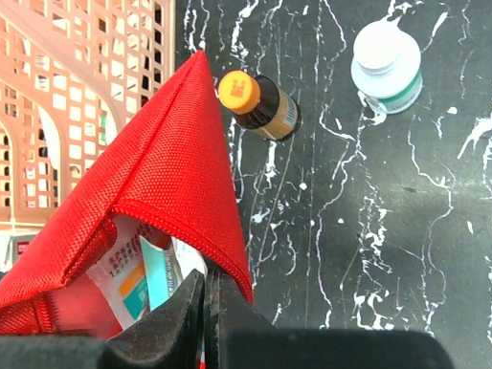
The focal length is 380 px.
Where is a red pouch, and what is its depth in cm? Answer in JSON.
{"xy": [162, 174], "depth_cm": 13.2}
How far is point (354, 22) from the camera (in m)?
0.334
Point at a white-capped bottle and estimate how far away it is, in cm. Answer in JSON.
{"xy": [385, 69], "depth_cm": 24.1}
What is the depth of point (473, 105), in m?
0.295
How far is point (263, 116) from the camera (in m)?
0.305
